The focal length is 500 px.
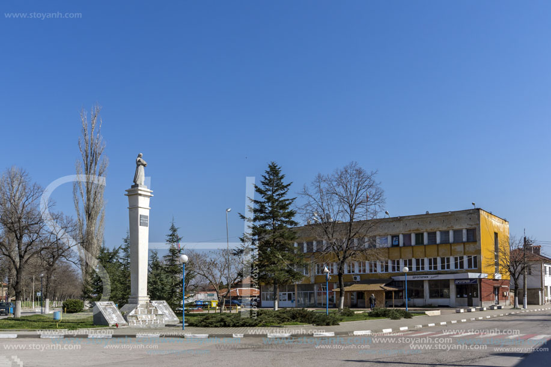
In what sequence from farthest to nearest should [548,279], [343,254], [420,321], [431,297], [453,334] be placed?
[548,279], [431,297], [343,254], [420,321], [453,334]

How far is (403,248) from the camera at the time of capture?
57.4 m

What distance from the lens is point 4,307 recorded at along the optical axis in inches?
2002

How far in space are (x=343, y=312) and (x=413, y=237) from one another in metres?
27.3

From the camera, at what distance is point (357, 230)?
3741 centimetres

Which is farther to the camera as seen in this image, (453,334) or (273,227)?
(273,227)

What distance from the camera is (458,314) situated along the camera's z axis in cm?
3928

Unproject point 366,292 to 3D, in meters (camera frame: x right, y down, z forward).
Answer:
(9.25, 11.09, 51.16)

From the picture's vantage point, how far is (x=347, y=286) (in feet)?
185

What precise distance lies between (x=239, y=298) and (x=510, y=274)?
33464 millimetres

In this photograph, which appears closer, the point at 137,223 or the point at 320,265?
the point at 137,223

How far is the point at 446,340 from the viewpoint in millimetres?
17828

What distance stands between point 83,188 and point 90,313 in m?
12.2

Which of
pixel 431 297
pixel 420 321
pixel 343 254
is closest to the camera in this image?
pixel 420 321

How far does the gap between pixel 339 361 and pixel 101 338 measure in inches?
414

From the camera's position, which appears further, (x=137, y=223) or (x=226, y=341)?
(x=137, y=223)

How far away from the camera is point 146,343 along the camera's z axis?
55.2ft

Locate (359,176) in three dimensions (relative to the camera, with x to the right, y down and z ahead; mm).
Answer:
(6491, -510, 38719)

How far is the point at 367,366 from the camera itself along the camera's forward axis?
11250 mm

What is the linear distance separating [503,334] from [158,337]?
1375cm

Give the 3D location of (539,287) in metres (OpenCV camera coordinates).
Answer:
(36.59, 14.39, 69.44)

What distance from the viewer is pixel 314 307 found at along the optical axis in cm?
5634

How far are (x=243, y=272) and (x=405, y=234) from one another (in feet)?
73.3
